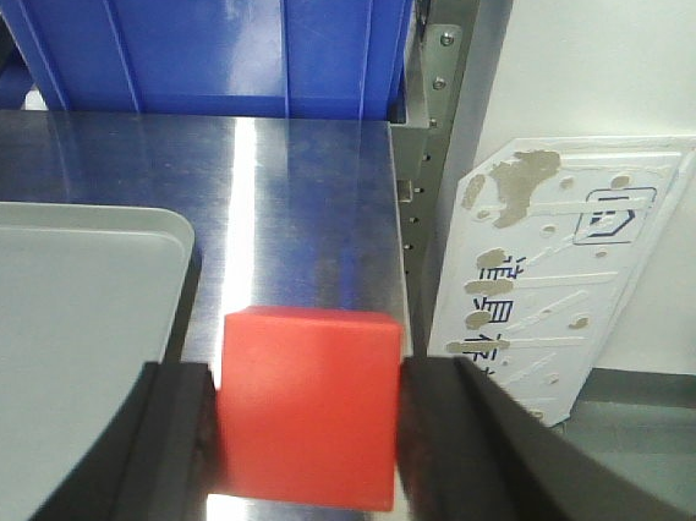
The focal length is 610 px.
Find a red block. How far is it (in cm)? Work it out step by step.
Pixel: (307, 379)
Endpoints: (216, 401), (397, 413)
Size in the image = √((397 - 216)² + (413 - 401)²) = 181 px
Real size ≈ 3.2 cm
Depth = focal length · real size / size in the image = 610 · 3.2 / 181 = 10.8 cm
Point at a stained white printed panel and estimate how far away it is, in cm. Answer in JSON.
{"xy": [551, 281], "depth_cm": 95.2}
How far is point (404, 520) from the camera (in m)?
0.288
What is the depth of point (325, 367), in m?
0.108
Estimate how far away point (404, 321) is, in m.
0.371
